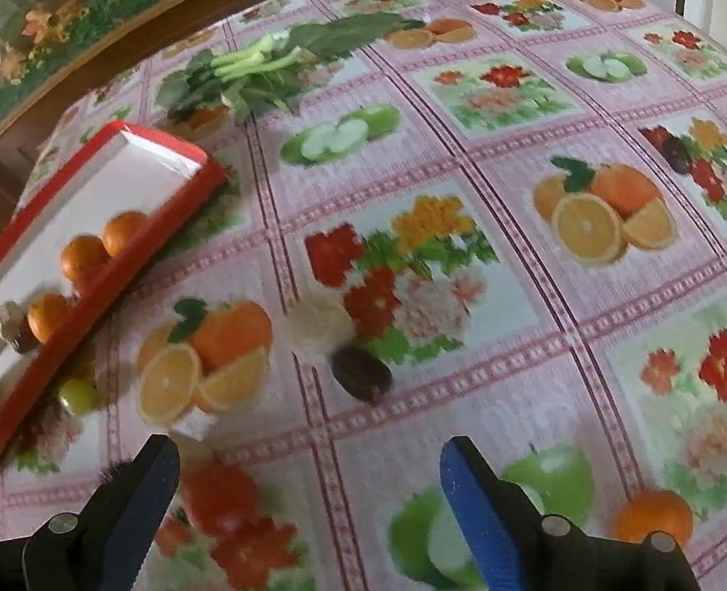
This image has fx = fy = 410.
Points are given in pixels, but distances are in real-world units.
<question>Say how far the point at (x=317, y=363) is from the point at (x=325, y=273).</question>
<answer>2.0 inches</answer>
<question>Camera-to-point at (x=259, y=24) range?</question>
<answer>16.9 inches</answer>
<question>Quick one: depth of the point at (x=408, y=411)?</question>
<answer>6.6 inches</answer>
<question>How far does the point at (x=325, y=273) lie from the point of view of this shot?</question>
<answer>8.4 inches</answer>
